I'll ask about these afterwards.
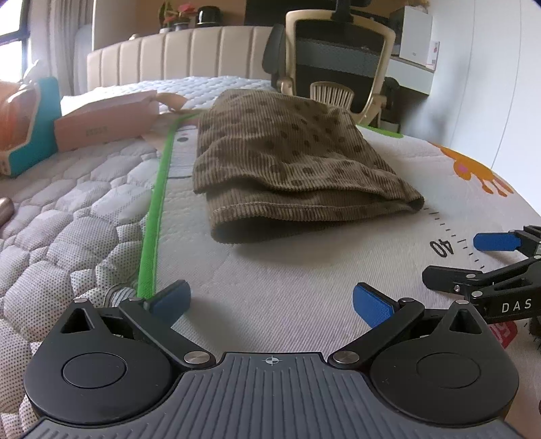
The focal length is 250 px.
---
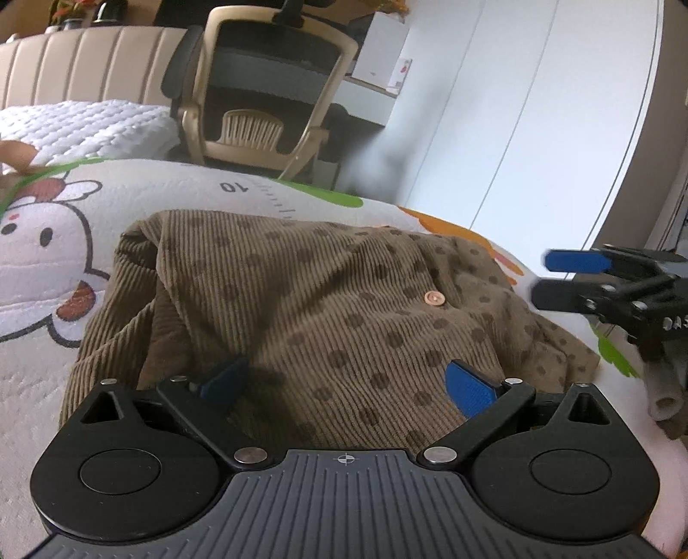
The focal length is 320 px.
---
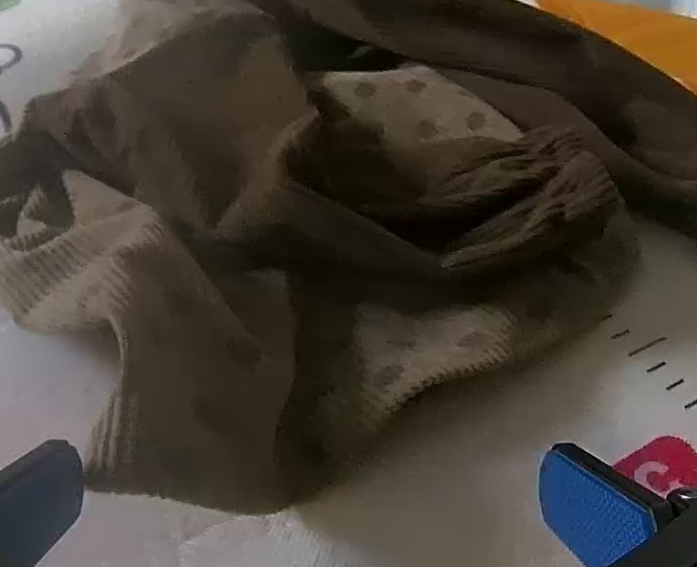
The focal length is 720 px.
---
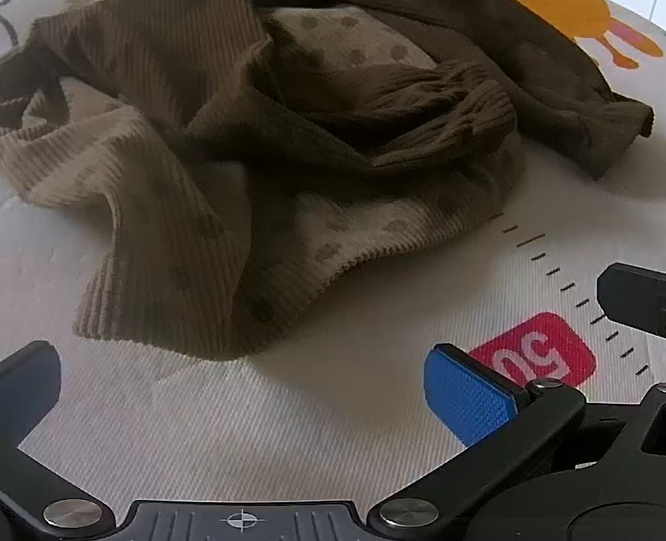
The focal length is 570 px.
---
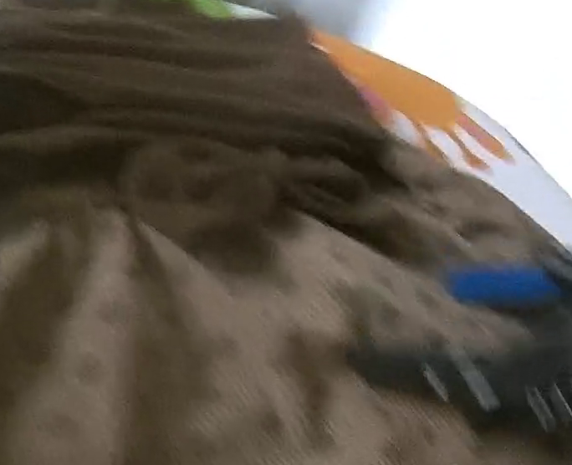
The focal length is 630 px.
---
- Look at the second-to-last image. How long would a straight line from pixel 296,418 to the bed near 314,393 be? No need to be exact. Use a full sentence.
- The vector from pixel 296,418 to the bed near 314,393 has a length of 1 centimetre.
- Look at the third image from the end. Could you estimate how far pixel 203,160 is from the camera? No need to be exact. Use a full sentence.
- The camera is separated from pixel 203,160 by 29 centimetres.
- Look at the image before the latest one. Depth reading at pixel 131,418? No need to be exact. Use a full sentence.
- From where the picture was taken, pixel 131,418 is about 17 centimetres away.
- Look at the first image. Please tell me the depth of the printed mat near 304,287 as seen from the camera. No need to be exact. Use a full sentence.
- The photo places the printed mat near 304,287 at a depth of 16 centimetres.
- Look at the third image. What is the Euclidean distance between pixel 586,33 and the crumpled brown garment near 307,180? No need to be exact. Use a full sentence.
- Between pixel 586,33 and the crumpled brown garment near 307,180, the distance is 18 centimetres.
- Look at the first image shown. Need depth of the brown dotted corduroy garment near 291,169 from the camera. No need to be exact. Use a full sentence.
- In camera coordinates, the brown dotted corduroy garment near 291,169 has a depth of 22 centimetres.
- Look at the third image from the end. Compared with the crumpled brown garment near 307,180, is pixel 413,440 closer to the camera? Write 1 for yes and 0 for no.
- 1
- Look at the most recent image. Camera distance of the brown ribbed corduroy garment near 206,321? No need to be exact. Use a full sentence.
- The distance from the camera to the brown ribbed corduroy garment near 206,321 is 22 centimetres.
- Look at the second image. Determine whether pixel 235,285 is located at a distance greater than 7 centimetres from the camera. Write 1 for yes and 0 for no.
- 1
